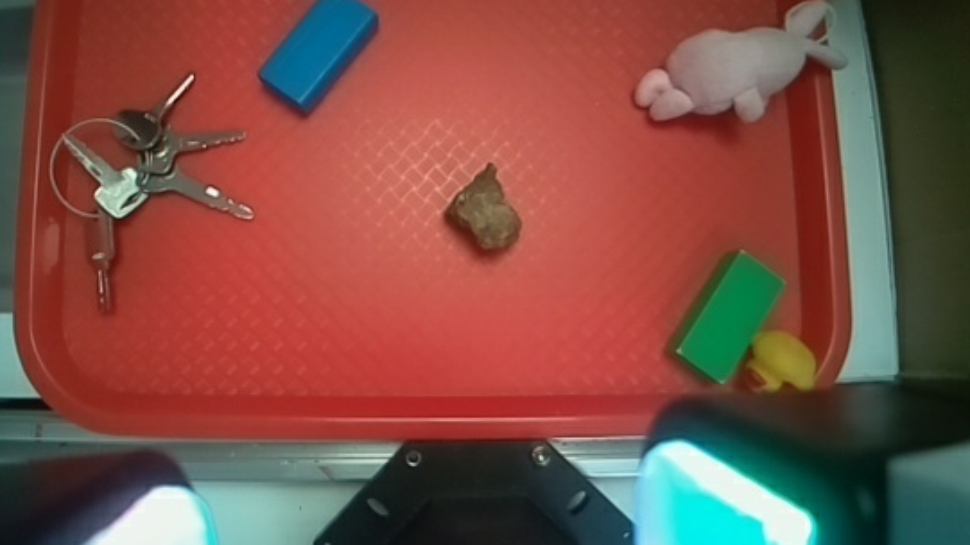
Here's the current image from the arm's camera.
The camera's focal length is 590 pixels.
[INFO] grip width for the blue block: 1.3 in
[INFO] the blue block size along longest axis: 2.5 in
